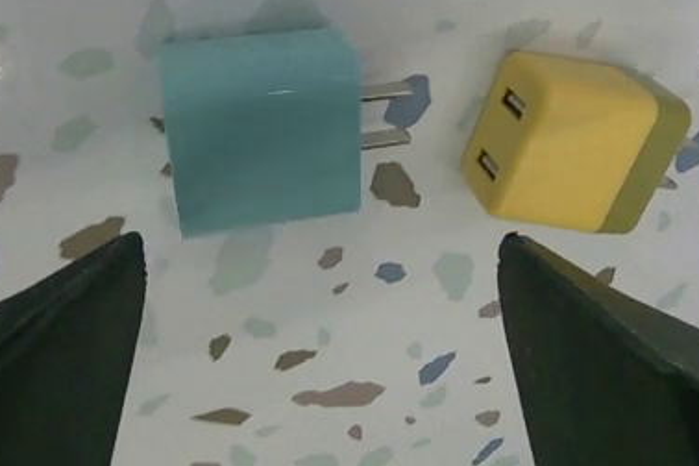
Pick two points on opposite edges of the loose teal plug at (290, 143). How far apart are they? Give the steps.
Real size ≈ 4.2 cm
Edge pixels: (280, 33), (297, 219)
Size in pixels = √((297 - 280)² + (219 - 33)²) = 187 px
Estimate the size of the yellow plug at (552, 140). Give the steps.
Real size ≈ 5.1 cm
Edge pixels: (474, 127), (671, 160)
Size in pixels = √((671 - 474)² + (160 - 127)²) = 200 px
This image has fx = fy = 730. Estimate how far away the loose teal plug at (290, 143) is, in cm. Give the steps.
Distance = focal length · real size / size in pixels = 730 · 4.2 / 187 = 16.4 cm
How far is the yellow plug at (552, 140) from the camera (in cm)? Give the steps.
Distance = focal length · real size / size in pixels = 730 · 5.1 / 200 = 18.6 cm
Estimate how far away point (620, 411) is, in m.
0.089
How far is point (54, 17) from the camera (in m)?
0.158
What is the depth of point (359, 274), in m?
0.218
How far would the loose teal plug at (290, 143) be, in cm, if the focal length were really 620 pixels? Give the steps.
Distance = focal length · real size / size in pixels = 620 · 4.2 / 187 = 13.9 cm
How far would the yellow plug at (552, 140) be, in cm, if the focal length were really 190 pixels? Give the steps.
Distance = focal length · real size / size in pixels = 190 · 5.1 / 200 = 4.8 cm
